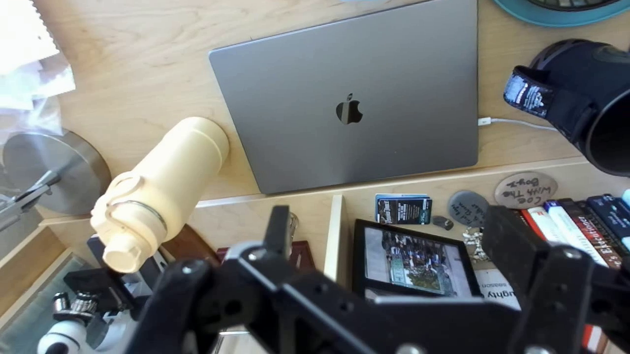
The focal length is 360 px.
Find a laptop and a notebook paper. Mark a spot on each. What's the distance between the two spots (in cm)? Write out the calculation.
Laptop: pixel (304, 107), depth: about 52.6 cm
Notebook paper: pixel (22, 41), depth: about 49.0 cm
Difference in the image plane: about 39.0 cm
Depth difference = 52.6 - 49.0 = 3.6 cm
Straight-line distance = sqrt(difference in the image plane^2 + depth difference^2) = sqrt(39.0^2 + 3.6^2) = 39.2 cm
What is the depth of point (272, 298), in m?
0.100
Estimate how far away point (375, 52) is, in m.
0.475
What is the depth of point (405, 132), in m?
0.535
